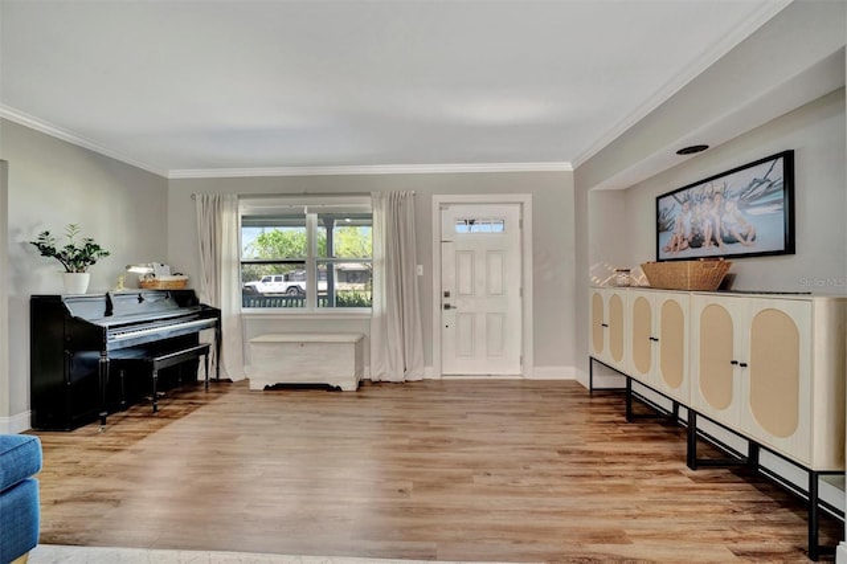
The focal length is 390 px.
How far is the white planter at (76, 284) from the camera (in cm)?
318.2
